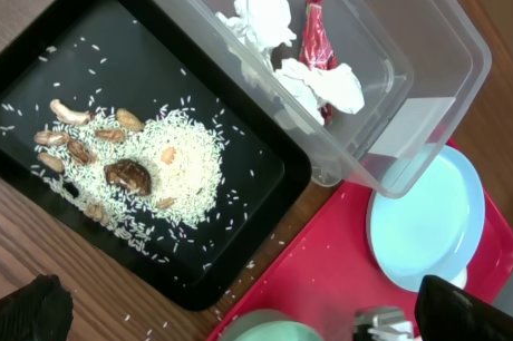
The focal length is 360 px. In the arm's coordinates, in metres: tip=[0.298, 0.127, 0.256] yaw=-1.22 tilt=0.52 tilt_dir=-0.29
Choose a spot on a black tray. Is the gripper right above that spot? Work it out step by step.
Black tray: at (157, 69)
Going straight down, the gripper lands at: (151, 189)
Offset right in the picture ≈ 0.005 m
Offset up in the picture ≈ 0.112 m
Picture right, in the arm's axes = (cos(yaw), sin(yaw)) = (cos(-1.22), sin(-1.22)) = (0.344, -0.939)
Picture up, in the arm's axes = (-sin(yaw), cos(yaw)) = (0.939, 0.344)
Move = offset right × picture right + offset up × picture up = 0.005 × (0.344, -0.939) + 0.112 × (0.939, 0.344) = (0.107, 0.034) m
Goal = tip + move = (0.298, 0.127) + (0.107, 0.034) = (0.405, 0.161) m
Distance to move = √(0.107² + 0.034²) = 0.112 m
Lined up (within 0.02 m)? 0.112 ≥ 0.02, so no
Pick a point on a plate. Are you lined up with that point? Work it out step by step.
Plate: at (425, 230)
Going straight down, the gripper lands at: (151, 189)
Offset right in the picture ≈ 0.343 m
Offset up in the picture ≈ -0.063 m
Picture right, in the arm's axes = (cos(yaw), sin(yaw)) = (cos(-1.22), sin(-1.22)) = (0.344, -0.939)
Picture up, in the arm's axes = (-sin(yaw), cos(yaw)) = (0.939, 0.344)
Move = offset right × picture right + offset up × picture up = 0.343 × (0.344, -0.939) + (-0.063) × (0.939, 0.344) = (0.059, -0.344) m
Goal = tip + move = (0.298, 0.127) + (0.059, -0.344) = (0.357, -0.217) m
Distance to move = √(0.059² + (-0.344)²) = 0.349 m
Lined up (within 0.02 m)? 0.349 ≥ 0.02, so no
